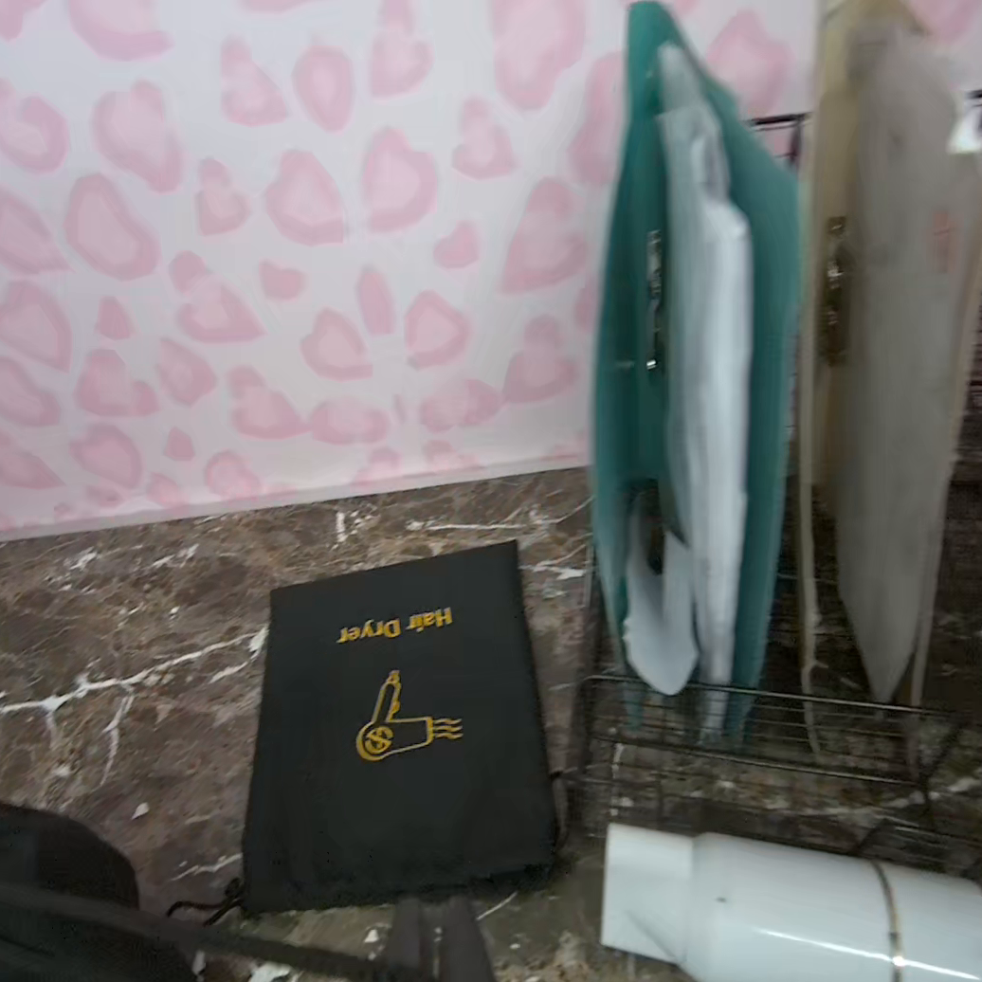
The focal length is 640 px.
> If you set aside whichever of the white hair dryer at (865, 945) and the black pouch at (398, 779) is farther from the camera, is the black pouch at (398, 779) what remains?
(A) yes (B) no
(B)
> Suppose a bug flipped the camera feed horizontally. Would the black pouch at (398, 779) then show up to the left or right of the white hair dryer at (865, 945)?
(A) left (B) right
(B)
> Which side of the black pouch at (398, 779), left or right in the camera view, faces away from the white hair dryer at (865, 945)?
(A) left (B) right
(A)
